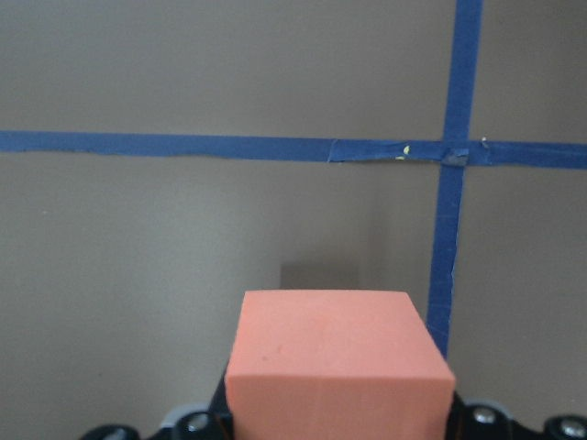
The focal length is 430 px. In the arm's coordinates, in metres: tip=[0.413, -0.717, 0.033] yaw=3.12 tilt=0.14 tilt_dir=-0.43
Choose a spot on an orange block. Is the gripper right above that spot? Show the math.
Orange block: pixel (328, 364)
Going straight down, the gripper lands at: (327, 374)
Gap right in the picture ≈ 0.005 m
Gap up in the picture ≈ 0.021 m
Picture right, in the arm's axes = (cos(yaw), sin(yaw)) = (cos(3.12), sin(3.12)) = (-1.000, 0.022)
Picture up, in the arm's axes = (-sin(yaw), cos(yaw)) = (-0.022, -1.000)
Move = gap right × picture right + gap up × picture up = 0.005 × (-1.000, 0.022) + 0.021 × (-0.022, -1.000) = (-0.005, -0.021) m
Goal = tip + move = (0.413, -0.717) + (-0.005, -0.021) = (0.408, -0.738) m
Length of the move = √((-0.005)² + (-0.021)²) = 0.022 m
Lined up (within 0.02 m)? 0.022 ≥ 0.02, so no
